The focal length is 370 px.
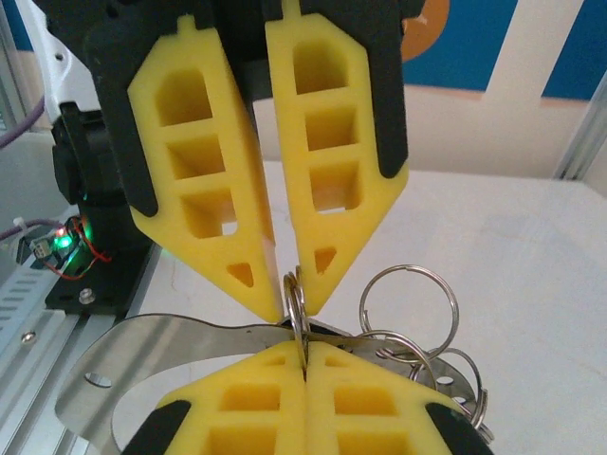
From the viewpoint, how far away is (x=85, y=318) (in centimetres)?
32.1

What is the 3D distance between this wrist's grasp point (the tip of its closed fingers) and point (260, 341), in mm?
19

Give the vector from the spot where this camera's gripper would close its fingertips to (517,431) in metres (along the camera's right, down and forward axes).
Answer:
(0.159, 0.118, 0.180)

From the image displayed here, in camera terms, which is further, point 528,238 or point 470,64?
point 470,64

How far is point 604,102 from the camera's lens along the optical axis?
663 mm

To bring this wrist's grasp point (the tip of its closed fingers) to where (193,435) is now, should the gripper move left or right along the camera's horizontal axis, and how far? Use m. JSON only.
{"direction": "left", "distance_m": 0.018}

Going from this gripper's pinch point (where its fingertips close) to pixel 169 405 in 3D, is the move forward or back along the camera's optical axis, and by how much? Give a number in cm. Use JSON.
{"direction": "back", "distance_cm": 3.1}

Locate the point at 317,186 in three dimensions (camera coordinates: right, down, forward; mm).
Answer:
(4, -9, 84)

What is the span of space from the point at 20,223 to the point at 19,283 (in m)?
0.083

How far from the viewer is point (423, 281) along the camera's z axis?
0.408 metres

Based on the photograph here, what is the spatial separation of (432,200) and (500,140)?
0.850 feet

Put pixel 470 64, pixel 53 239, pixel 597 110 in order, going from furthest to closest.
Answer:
pixel 597 110, pixel 470 64, pixel 53 239

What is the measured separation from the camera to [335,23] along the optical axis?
0.072 m

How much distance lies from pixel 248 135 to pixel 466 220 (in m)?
0.501

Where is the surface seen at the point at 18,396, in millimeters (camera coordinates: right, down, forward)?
(-198, 119, 259)

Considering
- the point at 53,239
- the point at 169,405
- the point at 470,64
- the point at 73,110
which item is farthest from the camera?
the point at 470,64

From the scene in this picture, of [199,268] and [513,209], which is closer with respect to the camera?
[199,268]

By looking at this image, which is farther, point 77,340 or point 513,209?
point 513,209

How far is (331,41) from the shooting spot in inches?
2.84

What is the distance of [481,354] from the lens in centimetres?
33.2

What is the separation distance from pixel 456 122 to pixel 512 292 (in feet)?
1.256

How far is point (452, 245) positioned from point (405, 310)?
0.147 metres

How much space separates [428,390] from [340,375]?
0.016 metres

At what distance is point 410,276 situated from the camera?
41.2 cm

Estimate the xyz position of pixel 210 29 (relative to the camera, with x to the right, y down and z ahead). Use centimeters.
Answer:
(-1.8, -3.8, 7.2)

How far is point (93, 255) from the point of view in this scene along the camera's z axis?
366mm

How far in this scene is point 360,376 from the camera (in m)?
0.073
